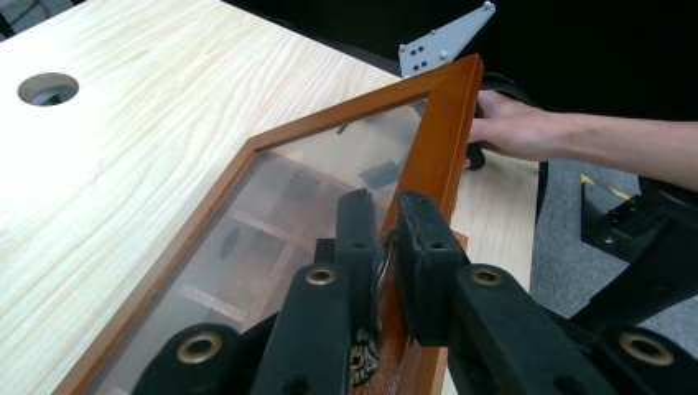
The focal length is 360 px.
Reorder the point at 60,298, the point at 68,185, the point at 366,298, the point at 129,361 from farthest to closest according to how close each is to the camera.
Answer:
the point at 68,185 > the point at 60,298 > the point at 129,361 > the point at 366,298

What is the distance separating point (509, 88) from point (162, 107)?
1.157 ft

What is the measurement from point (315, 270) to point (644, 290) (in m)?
0.523

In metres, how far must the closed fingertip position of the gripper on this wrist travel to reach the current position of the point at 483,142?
0.306

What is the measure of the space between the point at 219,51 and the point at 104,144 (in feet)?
0.603

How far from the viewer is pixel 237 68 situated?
435 millimetres

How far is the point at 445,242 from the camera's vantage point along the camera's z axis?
0.260 feet

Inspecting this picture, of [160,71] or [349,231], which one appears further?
[160,71]

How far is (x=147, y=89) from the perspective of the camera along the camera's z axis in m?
0.387

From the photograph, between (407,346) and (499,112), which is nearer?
(407,346)

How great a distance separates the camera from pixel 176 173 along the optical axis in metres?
0.337

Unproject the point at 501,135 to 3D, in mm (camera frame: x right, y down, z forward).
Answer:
(137, -56, 322)

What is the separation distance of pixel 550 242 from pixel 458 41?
3.820 ft

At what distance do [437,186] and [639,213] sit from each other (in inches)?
57.70

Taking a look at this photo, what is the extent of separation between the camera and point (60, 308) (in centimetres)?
25.6

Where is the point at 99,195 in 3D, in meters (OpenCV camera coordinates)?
(-0.218, -0.002, 0.309)

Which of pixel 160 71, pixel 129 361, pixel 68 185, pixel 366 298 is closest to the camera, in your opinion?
pixel 366 298

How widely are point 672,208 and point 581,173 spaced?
4.433ft

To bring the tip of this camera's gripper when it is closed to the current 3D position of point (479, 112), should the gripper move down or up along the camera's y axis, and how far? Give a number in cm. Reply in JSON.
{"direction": "up", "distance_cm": 9.2}

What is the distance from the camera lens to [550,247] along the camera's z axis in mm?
1230

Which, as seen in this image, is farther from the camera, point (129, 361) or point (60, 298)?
point (60, 298)

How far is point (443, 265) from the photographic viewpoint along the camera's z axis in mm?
76

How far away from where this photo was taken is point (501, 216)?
1.283ft

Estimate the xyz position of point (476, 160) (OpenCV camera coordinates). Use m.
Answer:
(0.144, -0.042, 0.404)

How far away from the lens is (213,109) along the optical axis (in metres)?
0.391

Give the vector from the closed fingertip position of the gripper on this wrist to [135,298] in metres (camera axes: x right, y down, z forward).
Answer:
(-0.150, 0.059, 0.121)

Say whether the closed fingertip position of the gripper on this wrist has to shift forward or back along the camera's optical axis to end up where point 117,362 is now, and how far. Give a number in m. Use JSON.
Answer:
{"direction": "forward", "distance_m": 0.099}
